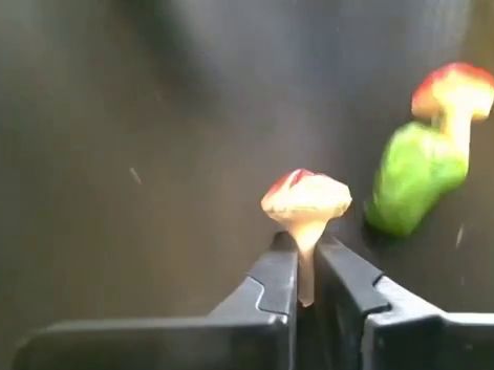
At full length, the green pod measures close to 1.6 in.
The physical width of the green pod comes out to 1.0 in.
